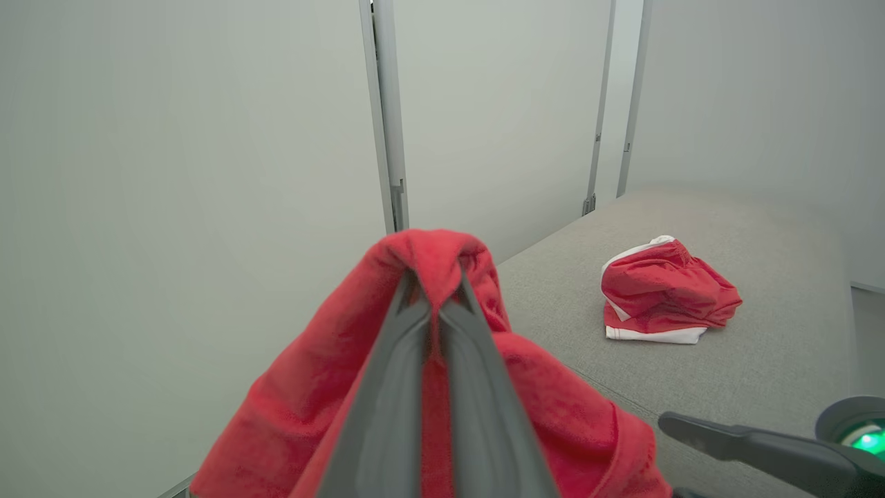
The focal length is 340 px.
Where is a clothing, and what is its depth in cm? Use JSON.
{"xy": [671, 298], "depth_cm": 45.7}
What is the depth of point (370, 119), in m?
0.684
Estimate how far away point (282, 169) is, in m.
0.588
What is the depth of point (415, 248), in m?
0.082
